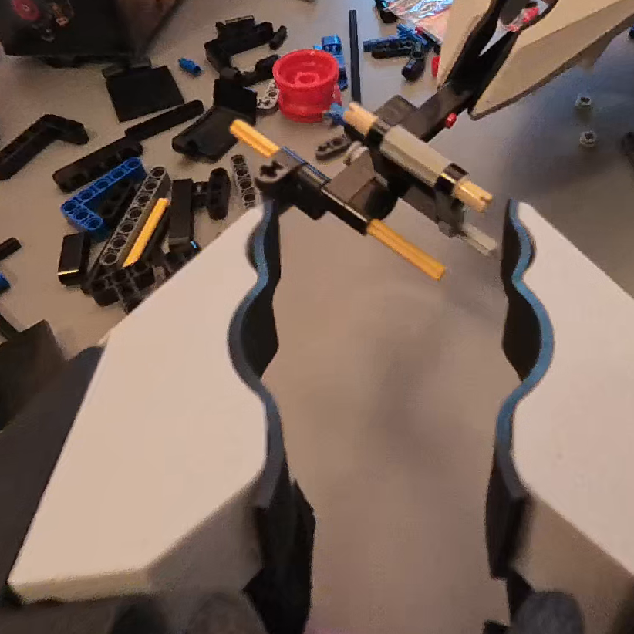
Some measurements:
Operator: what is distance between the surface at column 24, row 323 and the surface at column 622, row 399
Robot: roughly 22.2 cm
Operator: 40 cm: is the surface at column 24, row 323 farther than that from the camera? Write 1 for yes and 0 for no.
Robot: 0
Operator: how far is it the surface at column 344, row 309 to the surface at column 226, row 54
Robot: roughly 16.9 cm
